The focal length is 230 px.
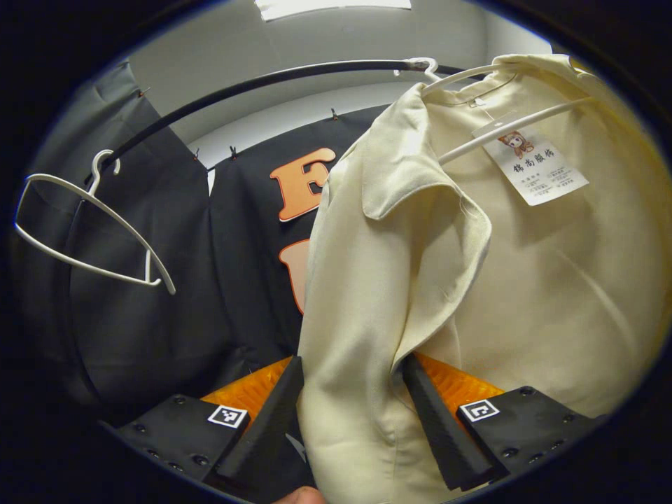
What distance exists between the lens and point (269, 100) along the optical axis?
1.453 m

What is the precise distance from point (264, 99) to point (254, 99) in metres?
0.087

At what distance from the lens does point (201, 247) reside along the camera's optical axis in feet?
2.530

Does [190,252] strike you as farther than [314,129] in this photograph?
No

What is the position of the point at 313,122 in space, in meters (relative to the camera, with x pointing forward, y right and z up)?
(0.940, -0.123, 0.728)

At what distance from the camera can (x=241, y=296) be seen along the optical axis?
0.751 meters

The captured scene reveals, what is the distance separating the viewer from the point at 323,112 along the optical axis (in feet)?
4.482

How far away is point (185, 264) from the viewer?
65.2 cm

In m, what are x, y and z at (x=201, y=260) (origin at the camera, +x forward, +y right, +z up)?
(0.738, -0.510, -0.032)

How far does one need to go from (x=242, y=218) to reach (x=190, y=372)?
27.14 inches

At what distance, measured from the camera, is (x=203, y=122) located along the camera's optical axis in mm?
1409

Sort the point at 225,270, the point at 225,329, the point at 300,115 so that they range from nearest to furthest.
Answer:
the point at 225,329 < the point at 225,270 < the point at 300,115

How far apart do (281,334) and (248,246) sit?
395 mm

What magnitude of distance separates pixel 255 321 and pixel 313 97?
1.942 metres

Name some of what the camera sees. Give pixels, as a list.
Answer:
- empty white hanger (89, 230)
- paper tag (537, 167)
- white wire hanger (472, 145)

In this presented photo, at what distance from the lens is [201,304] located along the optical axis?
638mm

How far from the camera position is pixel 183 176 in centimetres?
78.9

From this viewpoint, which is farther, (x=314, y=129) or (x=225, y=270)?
(x=314, y=129)
